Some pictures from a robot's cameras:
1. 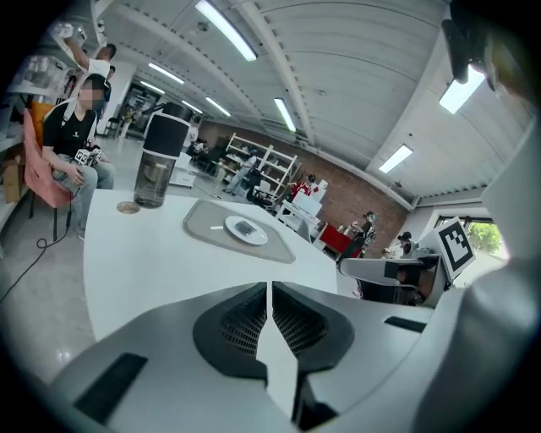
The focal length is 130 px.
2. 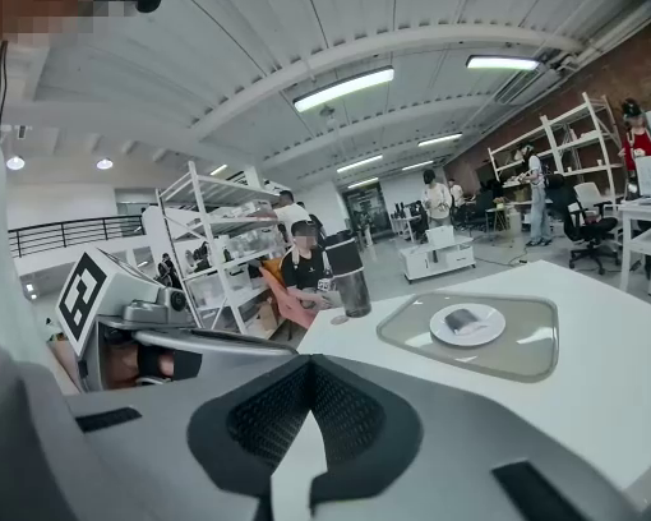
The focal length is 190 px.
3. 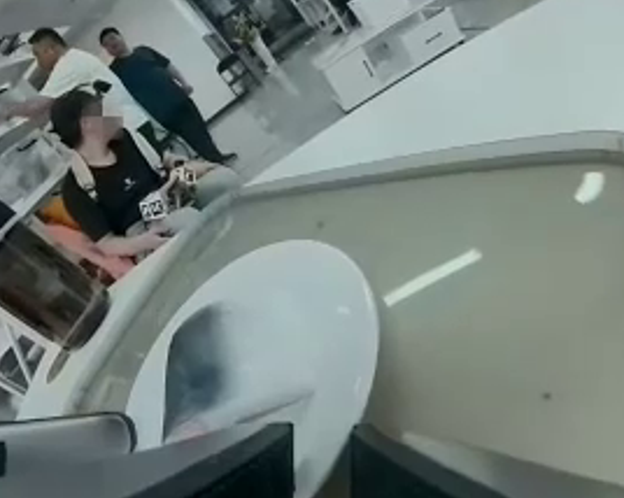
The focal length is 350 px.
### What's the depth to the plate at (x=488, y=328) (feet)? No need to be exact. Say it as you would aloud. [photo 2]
One foot

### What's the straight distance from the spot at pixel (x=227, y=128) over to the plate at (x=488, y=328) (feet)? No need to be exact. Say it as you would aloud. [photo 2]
Eleven feet

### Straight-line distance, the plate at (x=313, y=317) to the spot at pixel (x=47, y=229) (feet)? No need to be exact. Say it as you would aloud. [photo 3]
Six feet

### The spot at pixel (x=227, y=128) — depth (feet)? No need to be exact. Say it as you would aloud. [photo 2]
Eight feet

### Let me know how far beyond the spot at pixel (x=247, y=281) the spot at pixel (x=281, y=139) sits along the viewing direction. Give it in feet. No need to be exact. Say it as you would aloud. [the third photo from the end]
Thirteen feet

